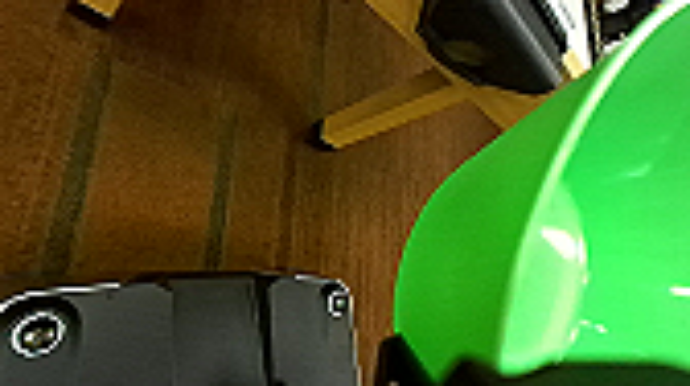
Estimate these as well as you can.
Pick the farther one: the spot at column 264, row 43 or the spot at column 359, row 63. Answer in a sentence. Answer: Depth comparison of the spot at column 264, row 43 and the spot at column 359, row 63: the farther is the spot at column 359, row 63.
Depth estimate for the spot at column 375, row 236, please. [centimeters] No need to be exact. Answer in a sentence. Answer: The camera is separated from the spot at column 375, row 236 by 140 centimeters.
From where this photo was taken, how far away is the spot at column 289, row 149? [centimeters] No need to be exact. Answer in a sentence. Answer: The spot at column 289, row 149 is at a depth of 118 centimeters.
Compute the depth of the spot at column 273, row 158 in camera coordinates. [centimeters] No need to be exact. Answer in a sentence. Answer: The camera's distance to the spot at column 273, row 158 comes out to 112 centimeters.
